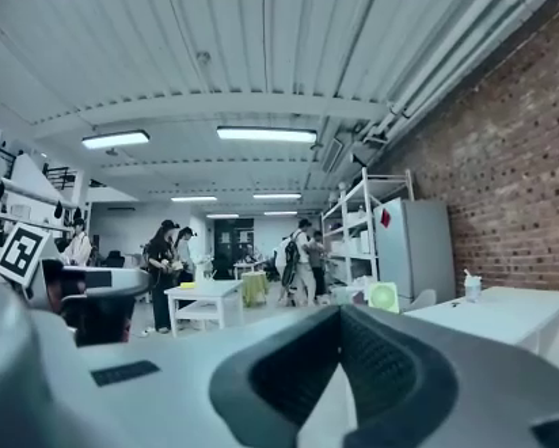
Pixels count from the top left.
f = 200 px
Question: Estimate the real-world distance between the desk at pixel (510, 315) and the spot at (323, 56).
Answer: Approximately 2.42 m

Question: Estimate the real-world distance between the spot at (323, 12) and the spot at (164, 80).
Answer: Approximately 1.82 m

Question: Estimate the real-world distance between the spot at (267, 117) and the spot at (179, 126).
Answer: Approximately 1.38 m

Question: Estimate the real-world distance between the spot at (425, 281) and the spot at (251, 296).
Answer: Approximately 3.51 m

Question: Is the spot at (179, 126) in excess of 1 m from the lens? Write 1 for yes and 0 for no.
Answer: 1

